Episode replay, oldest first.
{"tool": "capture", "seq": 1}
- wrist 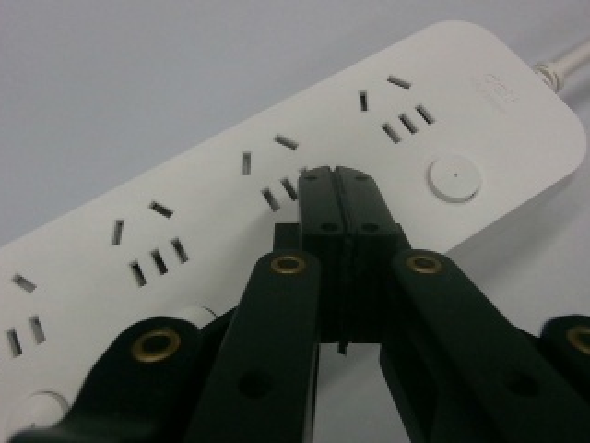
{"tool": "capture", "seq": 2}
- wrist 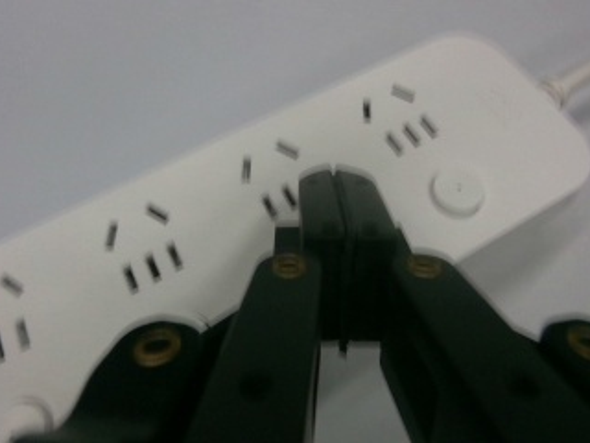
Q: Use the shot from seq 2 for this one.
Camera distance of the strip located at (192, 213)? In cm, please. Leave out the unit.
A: 11.6
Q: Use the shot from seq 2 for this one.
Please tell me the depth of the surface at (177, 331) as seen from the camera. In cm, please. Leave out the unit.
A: 6.5
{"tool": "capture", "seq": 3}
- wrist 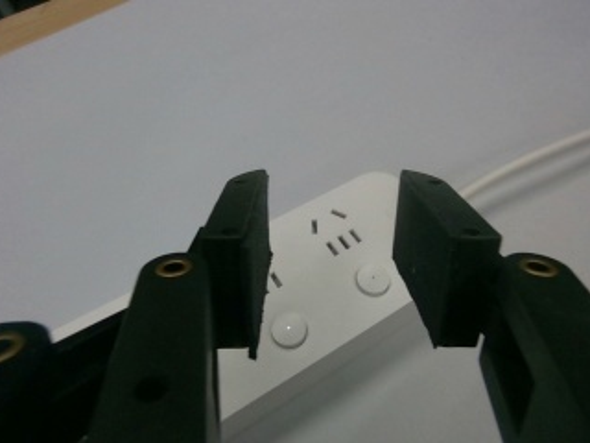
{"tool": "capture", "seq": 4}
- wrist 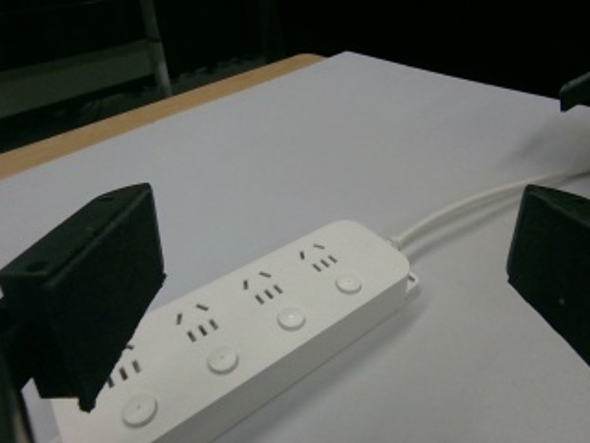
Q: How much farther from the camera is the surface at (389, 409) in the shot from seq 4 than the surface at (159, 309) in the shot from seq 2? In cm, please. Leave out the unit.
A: 10.4
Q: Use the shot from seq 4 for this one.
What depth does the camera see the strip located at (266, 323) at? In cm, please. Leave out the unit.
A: 21.8
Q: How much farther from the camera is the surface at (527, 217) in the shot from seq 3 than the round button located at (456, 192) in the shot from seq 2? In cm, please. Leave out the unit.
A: 11.1
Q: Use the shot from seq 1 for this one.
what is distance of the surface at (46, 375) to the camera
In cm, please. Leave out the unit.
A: 10.4
